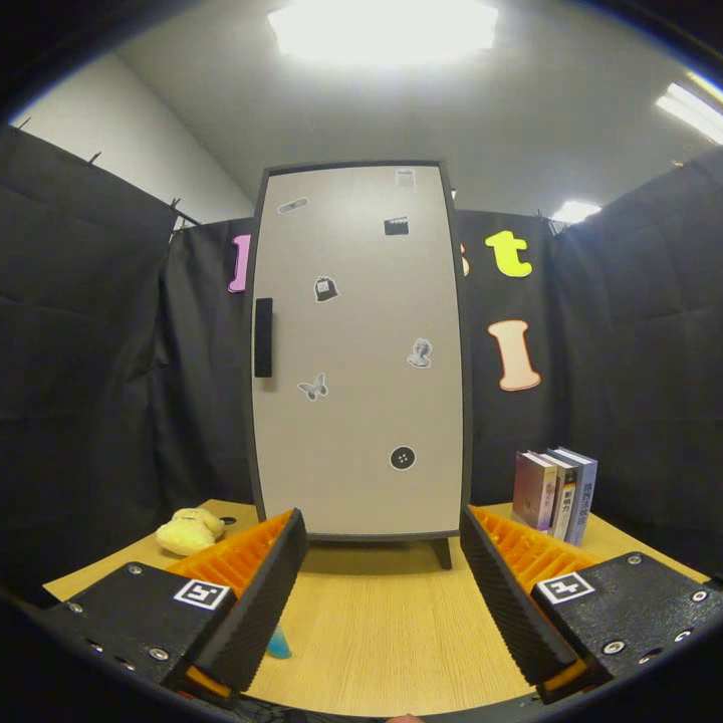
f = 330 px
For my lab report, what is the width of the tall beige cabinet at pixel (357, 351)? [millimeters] About 333 millimeters.
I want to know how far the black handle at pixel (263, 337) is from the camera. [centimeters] The depth is 49.4 centimeters.
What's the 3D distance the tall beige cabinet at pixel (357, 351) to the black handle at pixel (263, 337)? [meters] Approximately 0.153 meters.
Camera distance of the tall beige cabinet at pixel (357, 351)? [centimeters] It's roughly 50.9 centimeters from the lens.
